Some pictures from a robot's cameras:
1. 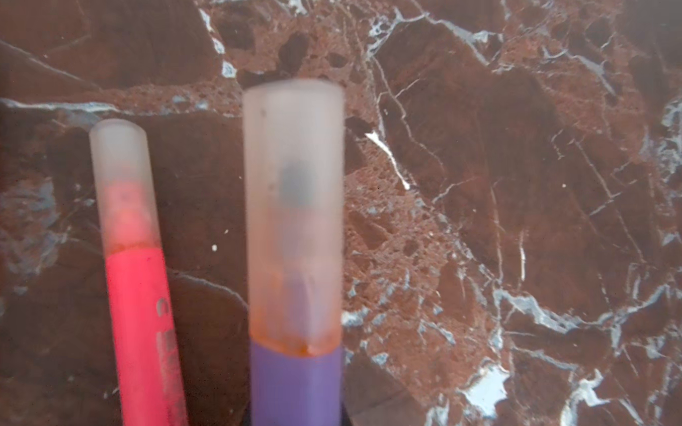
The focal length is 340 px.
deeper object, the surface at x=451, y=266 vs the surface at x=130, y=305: The surface at x=451, y=266
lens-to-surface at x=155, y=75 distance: 11.0 centimetres
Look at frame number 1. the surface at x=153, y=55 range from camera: 11.1 centimetres
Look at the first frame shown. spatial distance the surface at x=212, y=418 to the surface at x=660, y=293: 21.6 centimetres
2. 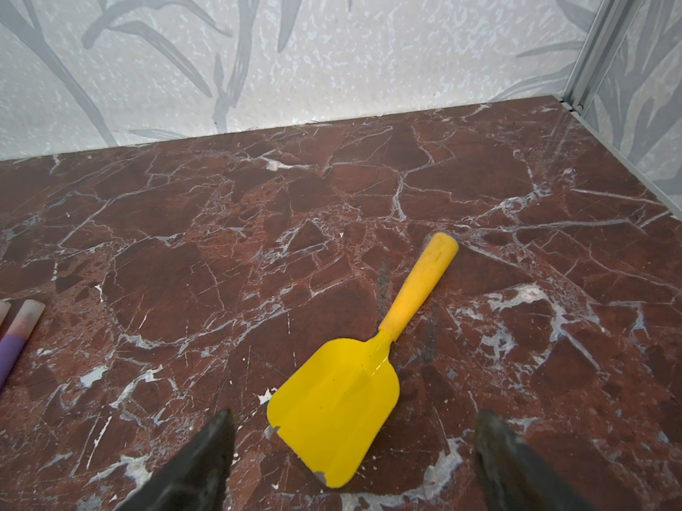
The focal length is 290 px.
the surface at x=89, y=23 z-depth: 41.4 centimetres
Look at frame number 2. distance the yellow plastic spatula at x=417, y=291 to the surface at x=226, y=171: 32.3 centimetres
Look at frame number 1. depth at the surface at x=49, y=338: 8.3 centimetres
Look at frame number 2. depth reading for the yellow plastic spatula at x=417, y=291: 23.8 centimetres
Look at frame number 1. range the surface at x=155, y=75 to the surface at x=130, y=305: 7.3 centimetres
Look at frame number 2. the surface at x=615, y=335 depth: 21.9 centimetres
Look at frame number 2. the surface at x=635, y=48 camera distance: 38.2 centimetres
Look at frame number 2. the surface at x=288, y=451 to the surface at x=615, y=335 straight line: 26.3 centimetres
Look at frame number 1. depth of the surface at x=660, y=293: 18.8 centimetres
